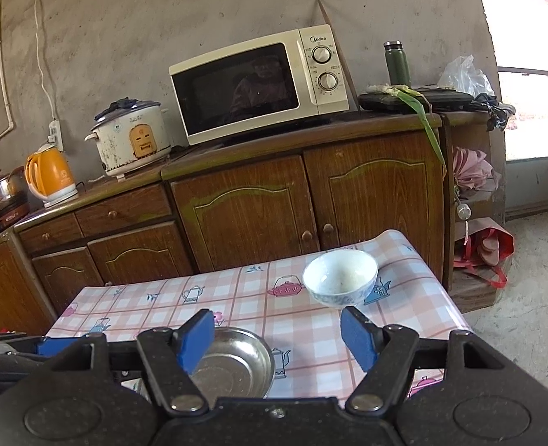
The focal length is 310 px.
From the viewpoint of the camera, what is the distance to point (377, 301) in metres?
0.49

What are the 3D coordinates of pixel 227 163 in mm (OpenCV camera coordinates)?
(-120, -154, 776)

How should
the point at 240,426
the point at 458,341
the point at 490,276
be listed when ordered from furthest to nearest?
the point at 490,276 → the point at 458,341 → the point at 240,426

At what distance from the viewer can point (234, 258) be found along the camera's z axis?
882 mm

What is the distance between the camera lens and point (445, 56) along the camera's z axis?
100.8cm

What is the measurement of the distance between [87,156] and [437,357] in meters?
1.60

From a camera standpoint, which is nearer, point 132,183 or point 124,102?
point 132,183

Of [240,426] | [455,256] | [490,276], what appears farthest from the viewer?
[455,256]

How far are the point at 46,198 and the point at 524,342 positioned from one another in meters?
1.81

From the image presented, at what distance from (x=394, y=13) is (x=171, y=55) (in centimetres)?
93.7

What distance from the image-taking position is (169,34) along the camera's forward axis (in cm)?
106.9

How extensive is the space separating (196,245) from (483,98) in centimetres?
98.8

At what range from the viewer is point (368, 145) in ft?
2.39

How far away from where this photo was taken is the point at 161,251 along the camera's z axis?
0.91 m

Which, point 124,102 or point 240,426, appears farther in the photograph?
point 124,102

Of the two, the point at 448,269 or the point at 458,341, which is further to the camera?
the point at 448,269

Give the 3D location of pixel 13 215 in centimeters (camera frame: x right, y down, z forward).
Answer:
(-117.3, -5.5, 101.6)

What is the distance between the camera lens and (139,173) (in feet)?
2.86

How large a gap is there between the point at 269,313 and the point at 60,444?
520 millimetres

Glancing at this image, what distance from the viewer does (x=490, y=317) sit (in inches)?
33.66

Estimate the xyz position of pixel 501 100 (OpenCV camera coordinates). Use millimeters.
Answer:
(1027, -575, 1033)

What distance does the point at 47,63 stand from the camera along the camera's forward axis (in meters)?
1.11

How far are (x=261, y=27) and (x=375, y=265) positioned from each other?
1041 mm
